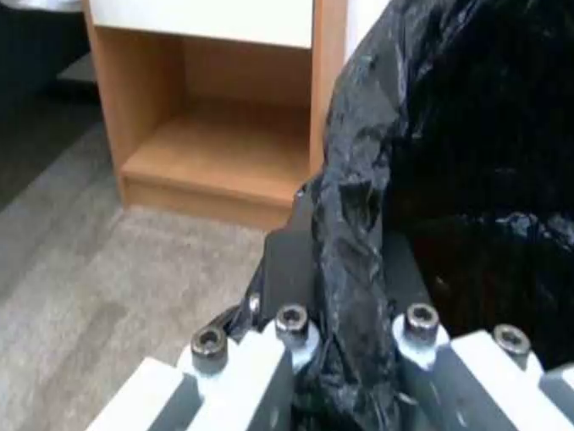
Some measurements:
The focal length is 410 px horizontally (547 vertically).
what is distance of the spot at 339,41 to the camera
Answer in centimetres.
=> 80 centimetres.
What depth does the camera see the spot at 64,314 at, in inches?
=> 25 inches.
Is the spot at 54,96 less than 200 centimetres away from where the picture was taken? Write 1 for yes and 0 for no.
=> 1
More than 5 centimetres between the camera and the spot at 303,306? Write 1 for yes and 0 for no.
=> 1
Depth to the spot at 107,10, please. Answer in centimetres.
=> 66 centimetres.
